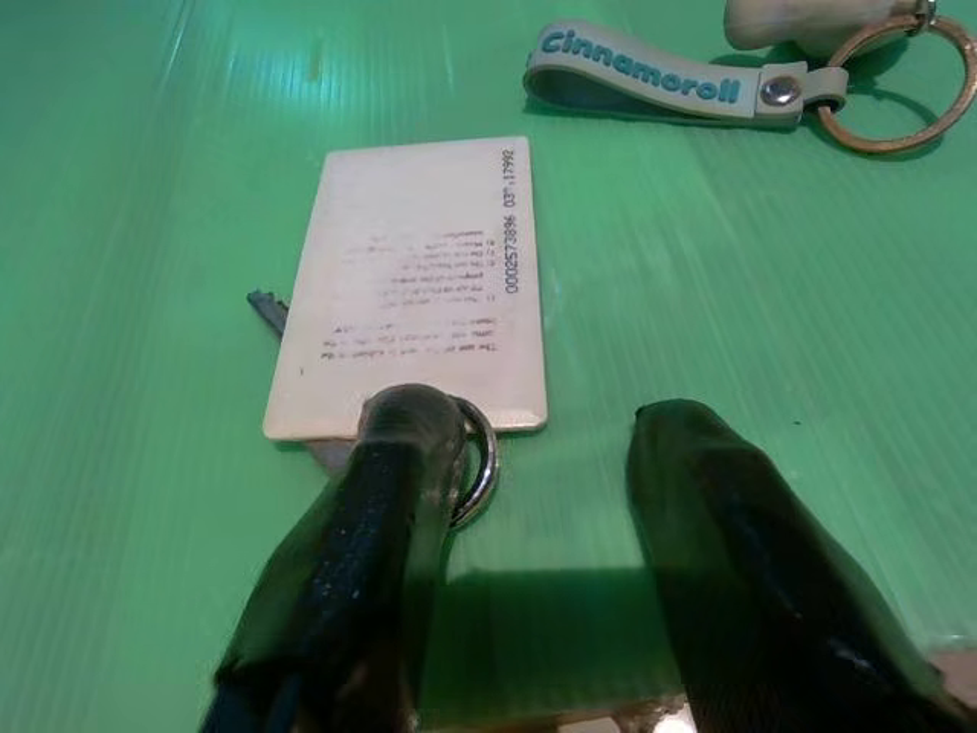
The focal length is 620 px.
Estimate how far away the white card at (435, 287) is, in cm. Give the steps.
True span ≈ 5.3 cm
Edges: (293, 293), (537, 283)
Apparent span = sqrt((537 - 293)^2 + (293 - 283)^2) = 244 px
Depth = focal length * true span / apparent span = 620 * 5.3 / 244 = 13.5 cm
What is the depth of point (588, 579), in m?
0.10
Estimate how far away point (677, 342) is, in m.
0.13
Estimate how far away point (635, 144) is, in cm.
15.5
